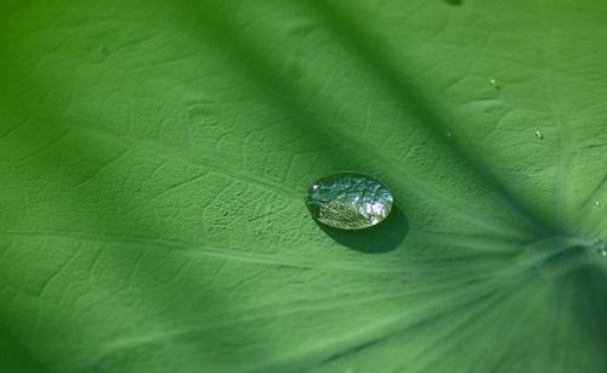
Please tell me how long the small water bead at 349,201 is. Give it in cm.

1.5 centimeters.

